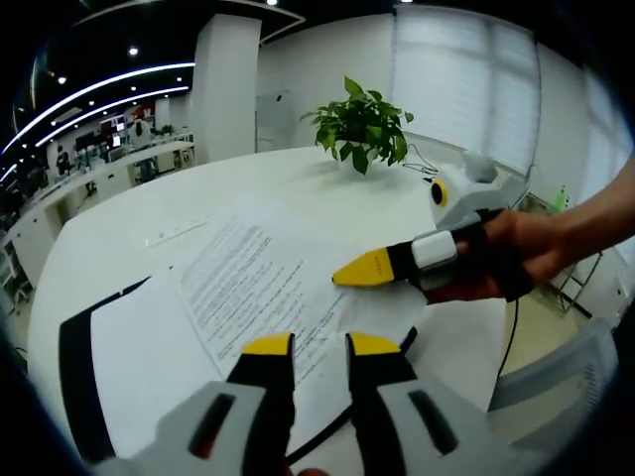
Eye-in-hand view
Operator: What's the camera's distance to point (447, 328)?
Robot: About 21.9 centimetres from the camera.
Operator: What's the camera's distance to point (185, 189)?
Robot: About 57.6 centimetres from the camera.
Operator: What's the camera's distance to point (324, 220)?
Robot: About 44.0 centimetres from the camera.
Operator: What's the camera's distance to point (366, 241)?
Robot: About 38.4 centimetres from the camera.
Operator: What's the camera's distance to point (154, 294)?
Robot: About 22.0 centimetres from the camera.
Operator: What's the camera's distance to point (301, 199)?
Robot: About 52.7 centimetres from the camera.
